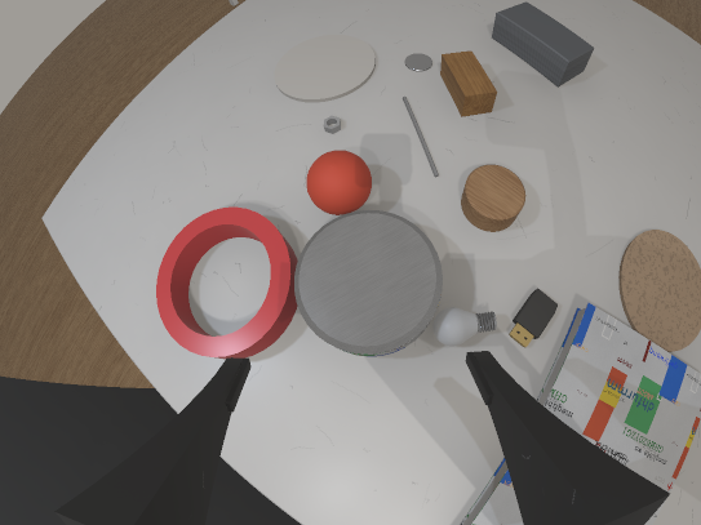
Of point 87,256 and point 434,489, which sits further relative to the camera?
point 87,256

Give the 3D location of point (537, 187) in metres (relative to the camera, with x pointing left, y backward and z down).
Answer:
(-0.138, -0.235, -0.055)

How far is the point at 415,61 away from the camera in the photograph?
28.7 centimetres

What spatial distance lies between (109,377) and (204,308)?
139.7 centimetres

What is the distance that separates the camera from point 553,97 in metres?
0.259

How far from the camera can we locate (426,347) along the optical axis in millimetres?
214

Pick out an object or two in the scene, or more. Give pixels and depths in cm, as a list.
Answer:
- ball [338, 182]: 21.2 cm
- cylinder [492, 198]: 21.4 cm
- plug [532, 317]: 20.1 cm
- book [607, 409]: 16.7 cm
- bulb [461, 325]: 19.3 cm
- can [368, 283]: 19.5 cm

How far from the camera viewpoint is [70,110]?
1.873 metres

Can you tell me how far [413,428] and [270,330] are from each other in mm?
105

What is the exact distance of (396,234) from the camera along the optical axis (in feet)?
0.662

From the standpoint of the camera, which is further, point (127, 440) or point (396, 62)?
point (127, 440)

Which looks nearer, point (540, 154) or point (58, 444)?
point (540, 154)

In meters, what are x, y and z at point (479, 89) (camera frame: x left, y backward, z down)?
(-0.098, -0.240, -0.133)

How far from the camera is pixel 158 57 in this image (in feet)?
6.022

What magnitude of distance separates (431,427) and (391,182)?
0.168 m

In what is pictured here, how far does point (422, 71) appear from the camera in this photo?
284 mm

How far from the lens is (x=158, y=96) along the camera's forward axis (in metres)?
0.330

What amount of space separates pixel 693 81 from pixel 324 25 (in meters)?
0.452
